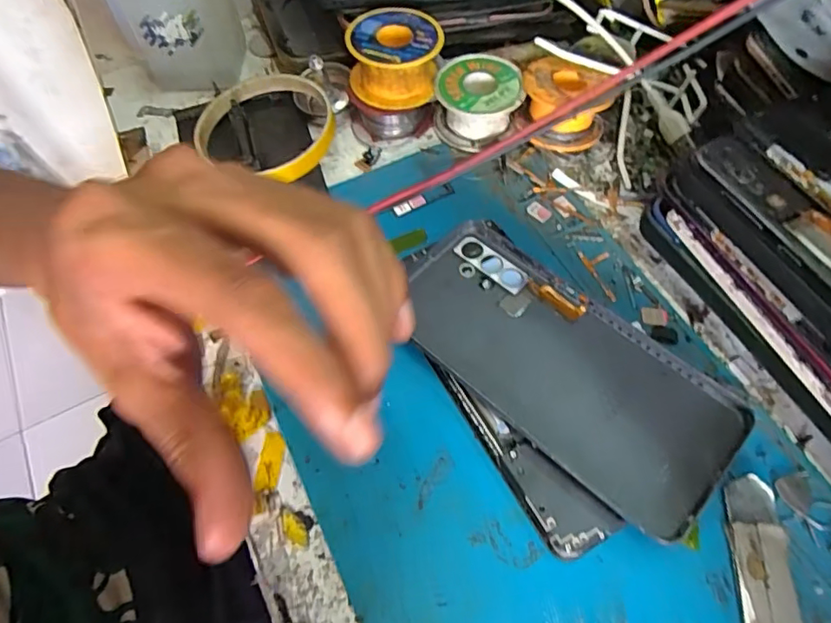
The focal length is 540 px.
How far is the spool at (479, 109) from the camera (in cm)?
32.8
